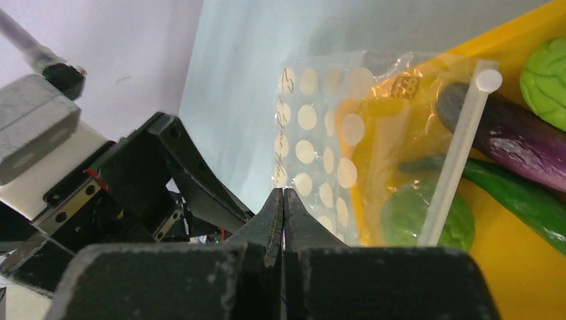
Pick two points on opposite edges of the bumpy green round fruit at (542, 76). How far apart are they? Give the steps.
Physical span ≈ 4.8 cm
Edge pixels: (542, 44), (542, 118)
Span in the image = 118 - 44 = 74 px
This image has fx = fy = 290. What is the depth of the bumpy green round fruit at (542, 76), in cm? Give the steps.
Depth = focal length · physical span / span in the image = 290 · 4.8 / 74 = 18.8 cm
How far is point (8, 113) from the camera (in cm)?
11.7
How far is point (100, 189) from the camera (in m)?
0.170
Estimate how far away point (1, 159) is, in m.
0.115
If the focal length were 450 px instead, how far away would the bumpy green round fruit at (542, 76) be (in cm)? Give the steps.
Depth = focal length · physical span / span in the image = 450 · 4.8 / 74 = 29.2 cm
